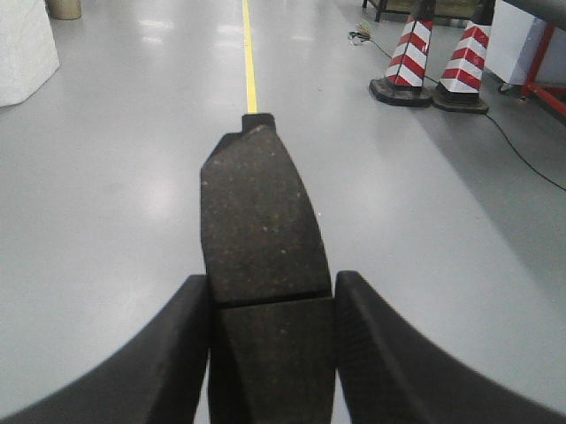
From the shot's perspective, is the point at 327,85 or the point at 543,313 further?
the point at 327,85

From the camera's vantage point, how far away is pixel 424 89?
293.7 cm

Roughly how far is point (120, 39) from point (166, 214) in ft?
7.18

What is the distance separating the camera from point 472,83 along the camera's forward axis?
2.84 meters

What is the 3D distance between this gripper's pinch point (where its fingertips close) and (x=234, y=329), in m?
0.01

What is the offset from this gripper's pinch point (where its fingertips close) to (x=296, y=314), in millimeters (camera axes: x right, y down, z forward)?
(6, 4, 3)

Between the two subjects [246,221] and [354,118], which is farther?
[354,118]

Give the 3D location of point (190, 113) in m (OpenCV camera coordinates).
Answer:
(-0.464, -0.449, 2.422)

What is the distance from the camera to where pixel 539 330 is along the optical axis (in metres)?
1.42

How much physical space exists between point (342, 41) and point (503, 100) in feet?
4.76

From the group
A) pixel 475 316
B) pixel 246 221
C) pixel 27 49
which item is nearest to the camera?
pixel 246 221

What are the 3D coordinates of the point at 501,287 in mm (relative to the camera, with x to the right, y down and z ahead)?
(803, 330, 1560)

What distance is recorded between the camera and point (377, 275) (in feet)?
5.06

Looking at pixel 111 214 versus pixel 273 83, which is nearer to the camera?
pixel 111 214

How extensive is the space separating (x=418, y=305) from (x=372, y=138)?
117.8 cm

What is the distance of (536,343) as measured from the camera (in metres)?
1.37

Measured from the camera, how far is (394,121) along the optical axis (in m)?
2.62

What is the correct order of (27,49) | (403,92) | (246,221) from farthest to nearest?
(403,92), (27,49), (246,221)

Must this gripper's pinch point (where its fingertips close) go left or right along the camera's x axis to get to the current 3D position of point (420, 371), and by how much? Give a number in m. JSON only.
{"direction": "right", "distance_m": 0.024}

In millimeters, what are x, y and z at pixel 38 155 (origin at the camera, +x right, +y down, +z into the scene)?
(-1041, -174, 1943)

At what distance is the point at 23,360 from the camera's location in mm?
1151

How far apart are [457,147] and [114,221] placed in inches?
71.38

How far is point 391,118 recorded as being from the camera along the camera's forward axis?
8.660 ft

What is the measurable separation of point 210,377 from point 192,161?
1.94 metres

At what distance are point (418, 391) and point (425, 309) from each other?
1.49m

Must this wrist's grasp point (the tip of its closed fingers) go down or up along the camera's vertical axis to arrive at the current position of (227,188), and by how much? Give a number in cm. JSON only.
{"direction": "up", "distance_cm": 3.2}

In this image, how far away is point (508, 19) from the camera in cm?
316.4
